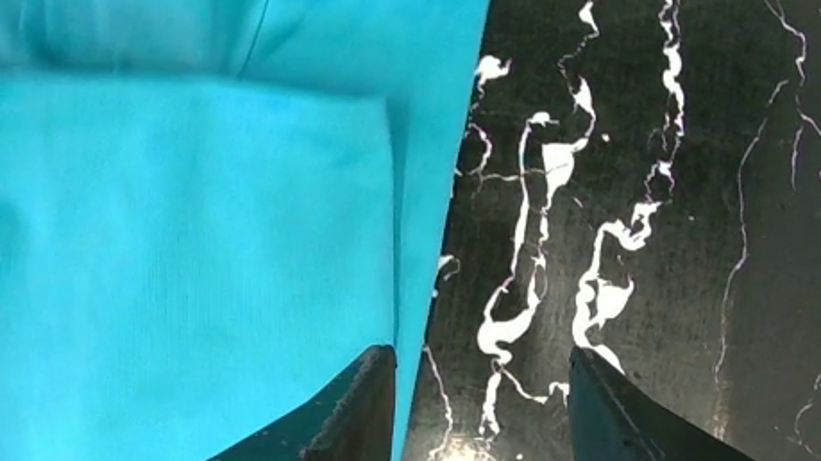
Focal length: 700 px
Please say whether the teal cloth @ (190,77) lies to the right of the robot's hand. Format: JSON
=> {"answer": false}
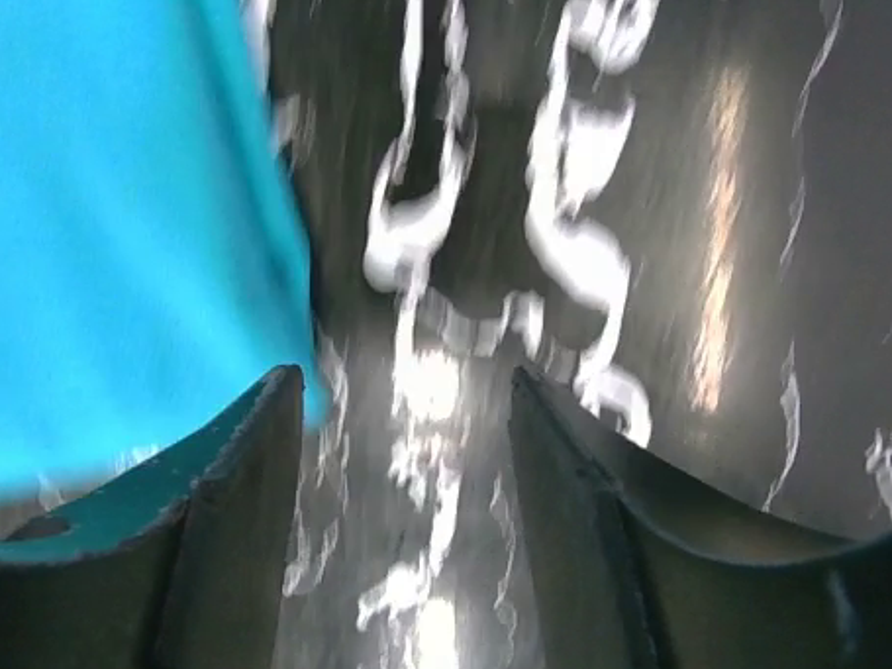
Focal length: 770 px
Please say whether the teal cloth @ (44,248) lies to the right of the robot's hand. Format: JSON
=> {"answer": false}
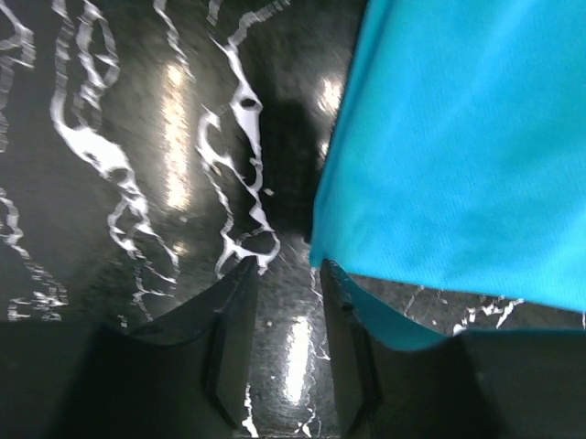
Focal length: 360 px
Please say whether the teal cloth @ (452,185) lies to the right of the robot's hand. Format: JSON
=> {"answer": true}
